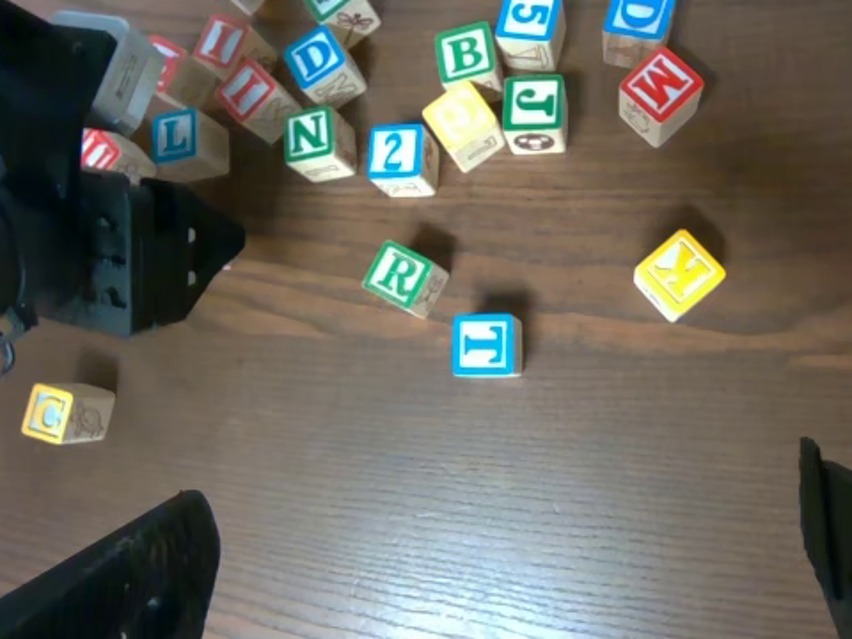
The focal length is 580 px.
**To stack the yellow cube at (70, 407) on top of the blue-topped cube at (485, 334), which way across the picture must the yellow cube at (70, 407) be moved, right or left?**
Right

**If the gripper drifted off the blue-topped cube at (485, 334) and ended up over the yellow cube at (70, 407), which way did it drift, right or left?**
Left

